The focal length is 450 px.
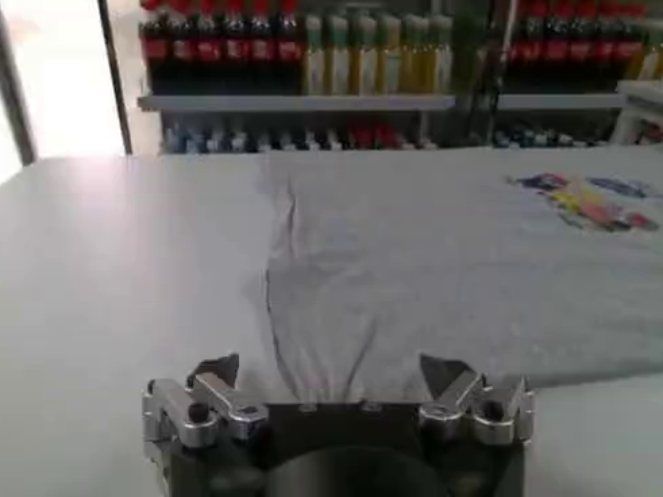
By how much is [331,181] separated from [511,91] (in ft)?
3.483

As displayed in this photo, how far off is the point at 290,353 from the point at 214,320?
0.055m

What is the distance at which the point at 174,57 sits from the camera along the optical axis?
3.840ft

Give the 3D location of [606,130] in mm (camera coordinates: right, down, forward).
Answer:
(926, -398, 1556)

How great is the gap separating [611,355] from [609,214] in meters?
0.225

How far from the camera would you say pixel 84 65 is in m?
1.712

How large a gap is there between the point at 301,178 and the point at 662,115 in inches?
41.24

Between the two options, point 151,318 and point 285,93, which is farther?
point 285,93

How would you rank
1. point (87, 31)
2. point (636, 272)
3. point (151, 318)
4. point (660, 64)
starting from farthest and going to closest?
point (87, 31) > point (660, 64) > point (636, 272) > point (151, 318)

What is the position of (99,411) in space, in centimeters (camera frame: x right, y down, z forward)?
(-10.9, 7.6, 20.1)

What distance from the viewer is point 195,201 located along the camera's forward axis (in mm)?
419

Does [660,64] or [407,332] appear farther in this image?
[660,64]

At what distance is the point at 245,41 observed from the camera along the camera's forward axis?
1.178 meters

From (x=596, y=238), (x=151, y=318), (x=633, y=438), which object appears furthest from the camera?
(x=596, y=238)

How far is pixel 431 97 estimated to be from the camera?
128.7cm

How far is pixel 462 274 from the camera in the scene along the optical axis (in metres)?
0.324

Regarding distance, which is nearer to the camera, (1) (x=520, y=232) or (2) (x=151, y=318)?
(2) (x=151, y=318)

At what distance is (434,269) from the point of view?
1.081ft

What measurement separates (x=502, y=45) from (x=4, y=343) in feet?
3.979

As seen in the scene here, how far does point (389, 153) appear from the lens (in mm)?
572

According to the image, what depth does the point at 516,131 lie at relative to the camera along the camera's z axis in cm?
149.9

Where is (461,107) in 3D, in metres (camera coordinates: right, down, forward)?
(0.365, -0.400, 1.289)

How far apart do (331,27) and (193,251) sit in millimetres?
1070
